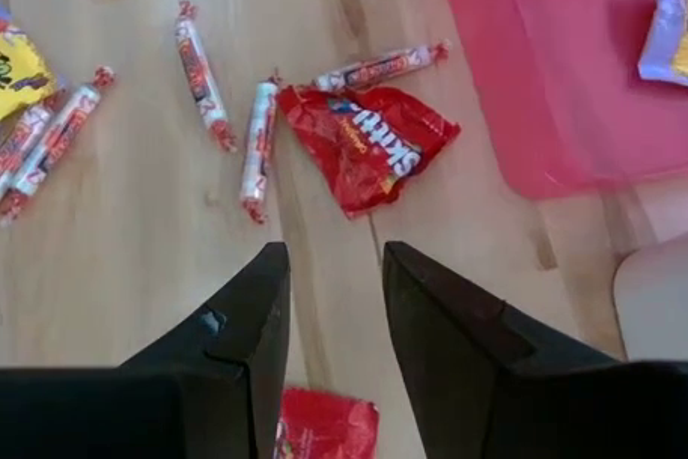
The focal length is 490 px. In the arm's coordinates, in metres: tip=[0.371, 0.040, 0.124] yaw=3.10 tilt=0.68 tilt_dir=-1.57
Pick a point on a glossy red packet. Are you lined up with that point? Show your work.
Glossy red packet: pixel (372, 134)
Spot straight below the gripper: (333, 310)
Offset right in the picture ≈ 0.020 m
Offset up in the picture ≈ 0.081 m
Picture right, in the arm's axes = (cos(yaw), sin(yaw)) = (cos(3.10), sin(3.10)) = (-0.999, 0.042)
Picture up, in the arm's axes = (-sin(yaw), cos(yaw)) = (-0.042, -0.999)
Move = offset right · picture right + offset up · picture up = 0.020 · (-0.999, 0.042) + 0.081 · (-0.042, -0.999) = (-0.023, -0.080) m
Target = tip + move = (0.371, 0.040) + (-0.023, -0.080) = (0.348, -0.040) m
Length of the move = √((-0.023)² + (-0.080)²) = 0.083 m
Lined up (within 0.02 m)? 0.083 ≥ 0.02, so no
